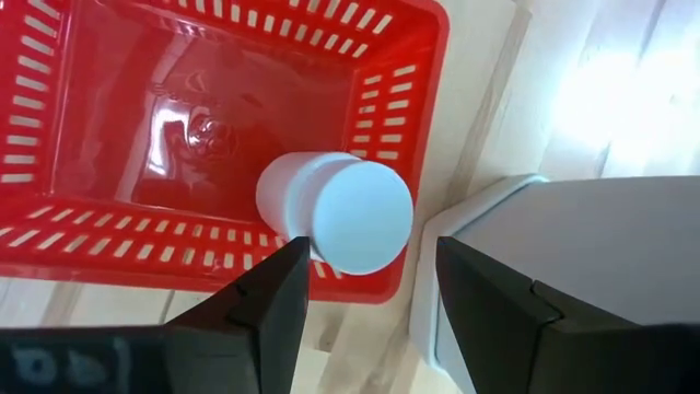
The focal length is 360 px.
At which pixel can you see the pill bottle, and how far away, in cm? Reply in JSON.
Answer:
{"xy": [335, 211], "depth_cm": 10.1}

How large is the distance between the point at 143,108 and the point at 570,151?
238 mm

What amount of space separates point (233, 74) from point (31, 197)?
92 millimetres

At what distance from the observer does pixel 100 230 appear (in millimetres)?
130

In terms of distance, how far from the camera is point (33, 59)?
0.423ft

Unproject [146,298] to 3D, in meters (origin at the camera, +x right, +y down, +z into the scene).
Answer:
(-0.092, 0.046, 0.161)

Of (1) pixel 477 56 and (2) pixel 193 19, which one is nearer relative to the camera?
(2) pixel 193 19

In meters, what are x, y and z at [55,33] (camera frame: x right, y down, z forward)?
(-0.113, -0.063, 0.136)

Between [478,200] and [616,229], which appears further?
[478,200]

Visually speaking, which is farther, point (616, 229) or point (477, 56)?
point (477, 56)

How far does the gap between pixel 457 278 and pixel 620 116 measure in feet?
0.721

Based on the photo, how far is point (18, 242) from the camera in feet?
0.357

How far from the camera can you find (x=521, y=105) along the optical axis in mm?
209

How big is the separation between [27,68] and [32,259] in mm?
74

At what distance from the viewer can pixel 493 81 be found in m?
0.202

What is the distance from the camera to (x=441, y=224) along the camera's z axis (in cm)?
18.7

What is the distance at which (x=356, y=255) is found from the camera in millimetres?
102

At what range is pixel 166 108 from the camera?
0.498 ft
